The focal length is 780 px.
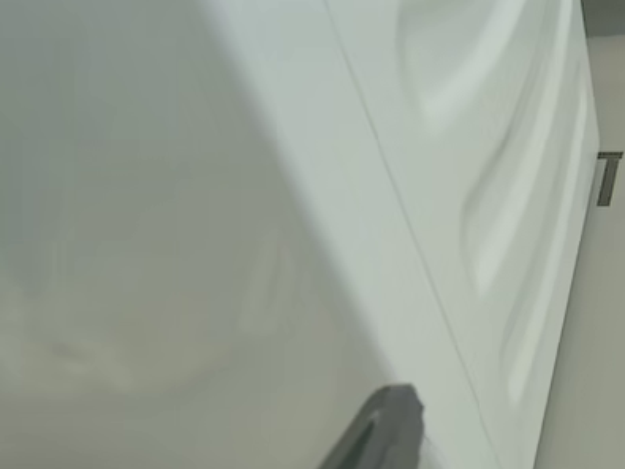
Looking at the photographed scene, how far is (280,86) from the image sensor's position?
0.238 meters

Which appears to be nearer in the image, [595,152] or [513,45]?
[513,45]

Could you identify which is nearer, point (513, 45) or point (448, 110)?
point (448, 110)

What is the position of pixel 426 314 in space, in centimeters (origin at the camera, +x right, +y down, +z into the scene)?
(4.5, 3.2, 32.1)

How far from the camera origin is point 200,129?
9.70 inches

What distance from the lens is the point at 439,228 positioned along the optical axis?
0.333 m

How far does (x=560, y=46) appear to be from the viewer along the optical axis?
21.25 inches

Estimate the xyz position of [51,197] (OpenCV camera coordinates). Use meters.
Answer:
(-0.080, -0.011, 0.293)

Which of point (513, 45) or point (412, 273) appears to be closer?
point (412, 273)

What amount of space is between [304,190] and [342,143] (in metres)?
0.026

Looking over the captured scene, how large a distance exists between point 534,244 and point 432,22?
7.09 inches

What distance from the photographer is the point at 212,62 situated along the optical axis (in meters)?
0.228

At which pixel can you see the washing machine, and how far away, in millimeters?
(203,130), 247 millimeters

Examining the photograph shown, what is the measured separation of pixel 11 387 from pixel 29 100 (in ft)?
0.595

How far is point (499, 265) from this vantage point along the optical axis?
1.302ft

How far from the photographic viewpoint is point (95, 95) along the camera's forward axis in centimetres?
25.3

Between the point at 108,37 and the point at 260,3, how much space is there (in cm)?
3.9

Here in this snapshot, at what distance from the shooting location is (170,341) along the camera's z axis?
0.331m
